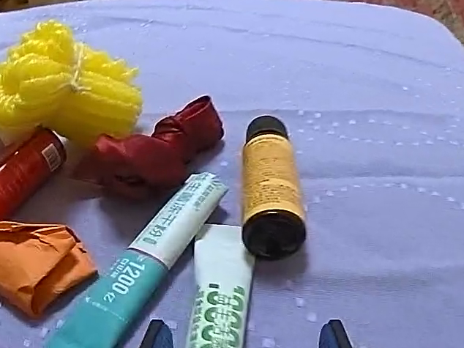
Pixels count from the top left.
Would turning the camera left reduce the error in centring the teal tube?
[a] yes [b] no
a
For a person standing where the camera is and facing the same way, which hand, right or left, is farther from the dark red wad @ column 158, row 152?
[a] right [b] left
a
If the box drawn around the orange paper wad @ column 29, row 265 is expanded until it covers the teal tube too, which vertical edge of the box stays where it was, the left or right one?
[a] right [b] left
b
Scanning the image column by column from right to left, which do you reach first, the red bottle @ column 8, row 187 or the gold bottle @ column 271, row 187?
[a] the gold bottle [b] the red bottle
a
